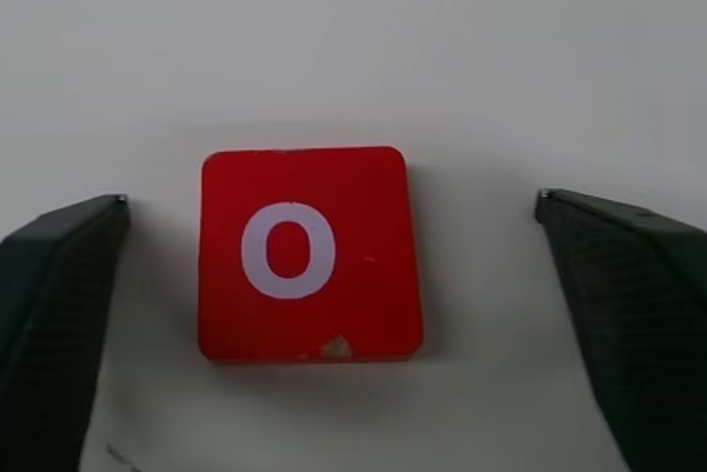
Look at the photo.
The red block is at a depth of 0.092 metres.
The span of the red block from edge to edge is 0.030 metres.
